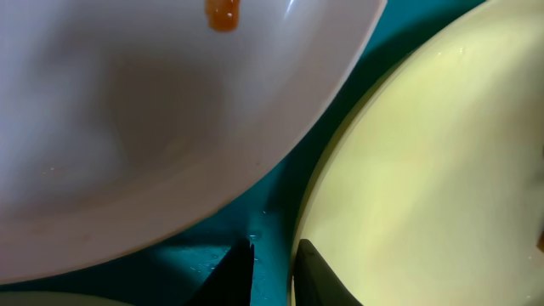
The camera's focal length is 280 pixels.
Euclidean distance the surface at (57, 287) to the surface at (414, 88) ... 137 mm.
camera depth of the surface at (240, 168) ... 74 mm.
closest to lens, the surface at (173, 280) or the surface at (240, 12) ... The surface at (240, 12).
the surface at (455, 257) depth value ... 129 mm.
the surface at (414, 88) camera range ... 97 mm.
